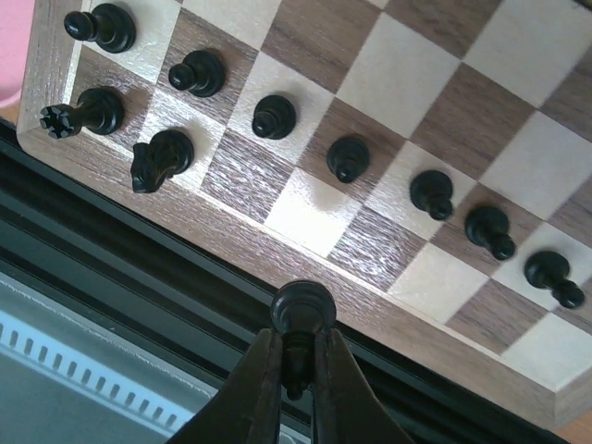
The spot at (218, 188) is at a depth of 15.1cm.
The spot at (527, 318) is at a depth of 15.4cm.
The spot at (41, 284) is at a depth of 22.4cm.
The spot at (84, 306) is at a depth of 22.6cm.
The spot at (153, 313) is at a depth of 21.9cm.
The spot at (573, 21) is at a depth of 10.9cm.
